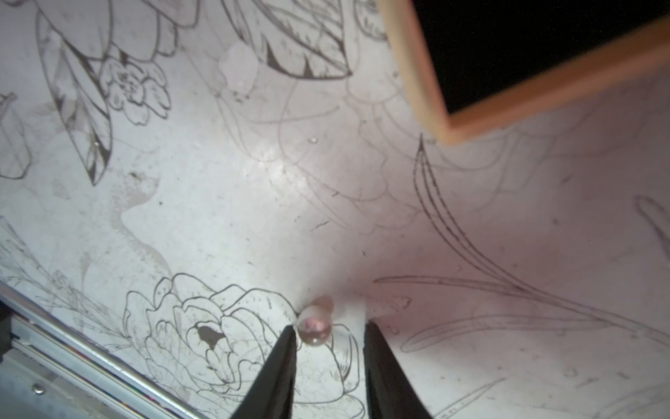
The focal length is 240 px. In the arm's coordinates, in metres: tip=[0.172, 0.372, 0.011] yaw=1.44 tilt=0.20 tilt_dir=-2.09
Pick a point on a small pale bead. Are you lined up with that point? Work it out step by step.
Small pale bead: at (315, 323)
Where the gripper would land: (330, 339)
Offset right in the picture ≈ -0.006 m
Offset up in the picture ≈ 0.007 m
Picture right, in the arm's axes = (cos(yaw), sin(yaw)) = (cos(1.44), sin(1.44)) = (0.130, 0.991)
Picture up, in the arm's axes = (-sin(yaw), cos(yaw)) = (-0.991, 0.130)
Move = offset right * picture right + offset up * picture up = -0.006 * (0.130, 0.991) + 0.007 * (-0.991, 0.130) = (-0.008, -0.005) m
Goal = tip + move = (0.172, 0.372) + (-0.008, -0.005) = (0.164, 0.367) m
Distance to move = sqrt((-0.008)^2 + (-0.005)^2) = 0.009 m
Lined up (within 0.02 m)? 0.009 < 0.02, so yes
